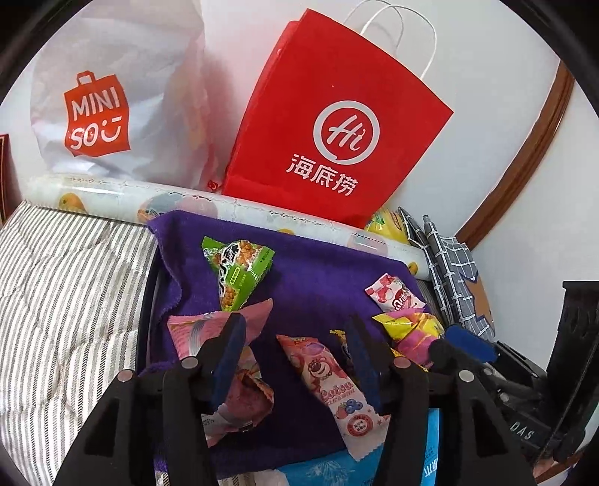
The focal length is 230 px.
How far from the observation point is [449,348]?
0.123 m

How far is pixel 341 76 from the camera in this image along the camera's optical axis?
0.186 meters

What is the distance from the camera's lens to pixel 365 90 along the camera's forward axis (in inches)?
7.86

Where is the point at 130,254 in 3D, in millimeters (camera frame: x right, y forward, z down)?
(-160, 181, -5)

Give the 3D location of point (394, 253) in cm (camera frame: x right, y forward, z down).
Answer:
(15.5, 33.9, -1.0)

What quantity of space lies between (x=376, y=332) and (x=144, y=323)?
0.234 metres

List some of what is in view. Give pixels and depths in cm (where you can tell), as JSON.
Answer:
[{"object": "red-and-white candy packet", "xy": [393, 295], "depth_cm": 27.8}, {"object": "crumpled pink wrapper", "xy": [251, 400], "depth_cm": 10.3}, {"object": "white plastic bag", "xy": [112, 97]}, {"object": "green snack packet", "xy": [236, 273], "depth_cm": 17.0}, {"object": "purple towel", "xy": [311, 269], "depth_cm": 27.1}, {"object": "striped bed cover", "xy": [67, 280]}]

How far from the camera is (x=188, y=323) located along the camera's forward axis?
0.134 m

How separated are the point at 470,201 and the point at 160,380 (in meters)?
0.742

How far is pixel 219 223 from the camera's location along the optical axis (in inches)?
8.44

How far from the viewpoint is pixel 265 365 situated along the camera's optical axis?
0.169 m

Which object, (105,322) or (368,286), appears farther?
(368,286)

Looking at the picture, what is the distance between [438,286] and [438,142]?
0.972 ft

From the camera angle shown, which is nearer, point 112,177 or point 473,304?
point 112,177

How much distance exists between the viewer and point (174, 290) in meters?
0.163

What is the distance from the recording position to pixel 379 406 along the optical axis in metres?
0.064

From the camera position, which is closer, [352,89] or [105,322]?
[105,322]

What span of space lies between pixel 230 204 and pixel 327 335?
0.164 meters
